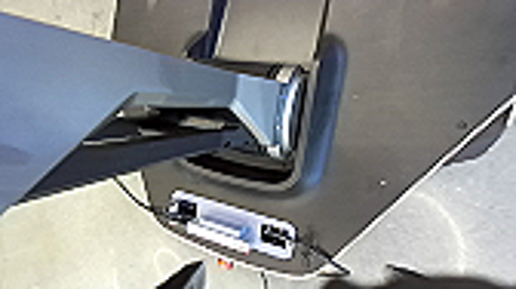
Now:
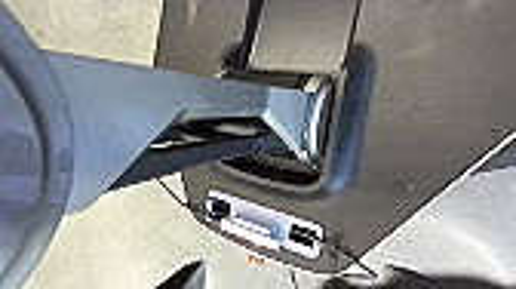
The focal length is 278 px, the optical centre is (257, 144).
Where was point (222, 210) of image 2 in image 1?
[189, 213]
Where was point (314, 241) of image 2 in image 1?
[287, 241]
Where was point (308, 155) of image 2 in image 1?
[281, 150]
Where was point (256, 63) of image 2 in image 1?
[222, 53]
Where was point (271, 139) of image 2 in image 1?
[241, 133]
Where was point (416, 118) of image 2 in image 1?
[387, 111]
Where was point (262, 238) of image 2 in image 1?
[234, 241]
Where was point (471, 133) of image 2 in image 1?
[441, 126]
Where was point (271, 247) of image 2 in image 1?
[242, 250]
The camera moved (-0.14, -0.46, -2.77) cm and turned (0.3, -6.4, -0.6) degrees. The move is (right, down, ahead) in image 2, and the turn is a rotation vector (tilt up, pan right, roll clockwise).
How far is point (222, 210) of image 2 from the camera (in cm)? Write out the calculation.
In image 1: (189, 213)
Lens distortion: small
Without the rotation = (189, 213) rotated by (-0.3, 6.4, 0.6) degrees = (220, 213)
Disparity in y = 213 - 210 = 3 px, too small to triangulate
Depth ~ 50.8 cm
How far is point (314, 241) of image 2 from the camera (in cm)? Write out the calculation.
In image 1: (287, 241)
Lens distortion: small
Without the rotation = (287, 241) rotated by (-0.3, 6.4, 0.6) degrees = (318, 245)
Disparity in x = 318 - 314 = 4 px, too small to triangulate
Depth ~ 41.1 cm
